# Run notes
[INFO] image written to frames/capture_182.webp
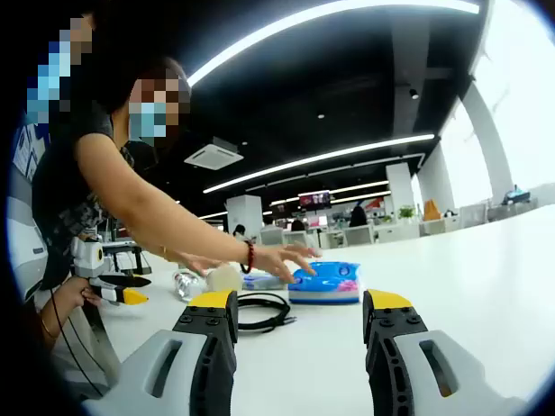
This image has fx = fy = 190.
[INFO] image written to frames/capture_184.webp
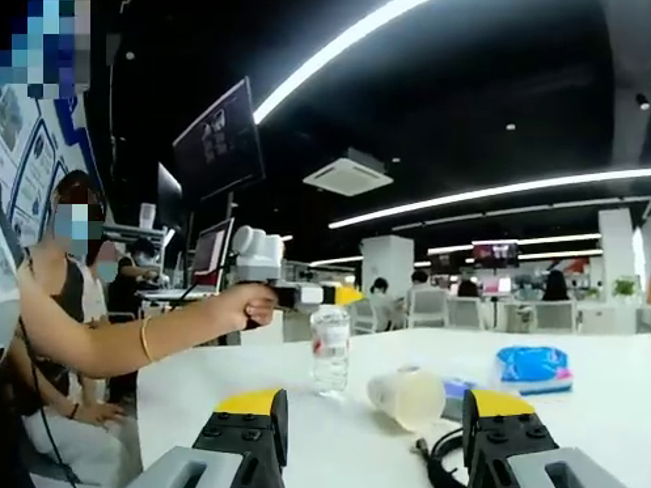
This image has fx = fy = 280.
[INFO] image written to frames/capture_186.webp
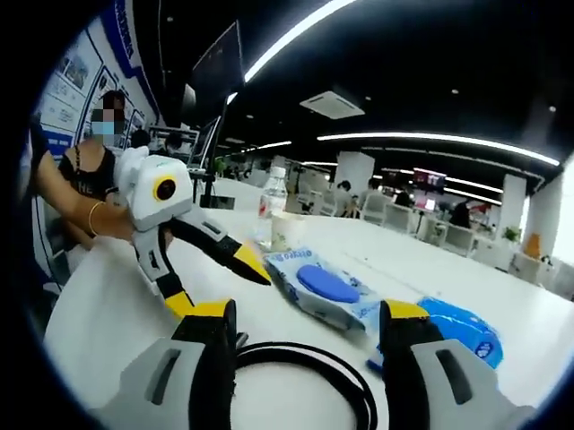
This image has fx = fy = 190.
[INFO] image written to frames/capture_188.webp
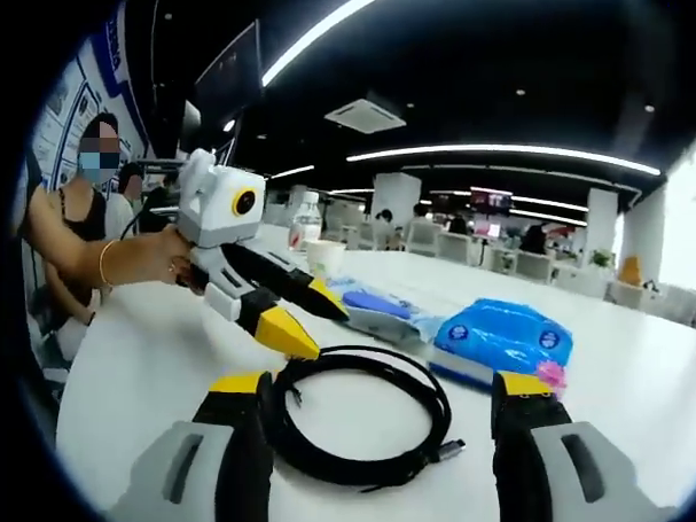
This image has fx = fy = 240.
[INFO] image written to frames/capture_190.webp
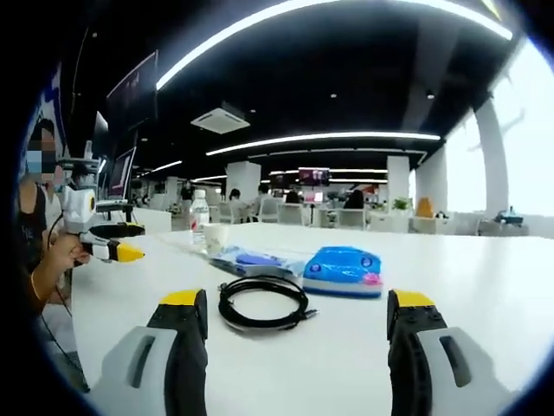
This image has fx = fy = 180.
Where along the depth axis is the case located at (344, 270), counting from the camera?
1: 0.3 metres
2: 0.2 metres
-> 1: 0.3 metres
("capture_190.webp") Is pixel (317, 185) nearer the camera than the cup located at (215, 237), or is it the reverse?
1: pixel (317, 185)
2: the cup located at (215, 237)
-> 2: the cup located at (215, 237)
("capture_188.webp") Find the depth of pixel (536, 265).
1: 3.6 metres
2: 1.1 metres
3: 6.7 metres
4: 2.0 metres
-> 4: 2.0 metres
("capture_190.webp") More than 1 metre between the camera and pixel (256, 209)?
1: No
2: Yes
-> 2: Yes
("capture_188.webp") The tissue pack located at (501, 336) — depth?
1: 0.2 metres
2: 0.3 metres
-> 1: 0.2 metres
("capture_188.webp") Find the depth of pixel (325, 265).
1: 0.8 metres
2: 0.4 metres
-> 2: 0.4 metres
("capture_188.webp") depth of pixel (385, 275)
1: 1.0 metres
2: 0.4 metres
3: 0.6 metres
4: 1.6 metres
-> 3: 0.6 metres
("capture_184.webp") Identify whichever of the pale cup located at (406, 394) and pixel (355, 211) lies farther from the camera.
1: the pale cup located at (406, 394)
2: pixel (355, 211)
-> 2: pixel (355, 211)
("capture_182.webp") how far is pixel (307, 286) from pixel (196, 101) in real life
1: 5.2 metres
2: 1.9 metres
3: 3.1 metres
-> 3: 3.1 metres
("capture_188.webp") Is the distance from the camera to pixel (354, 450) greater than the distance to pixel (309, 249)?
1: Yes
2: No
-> 2: No
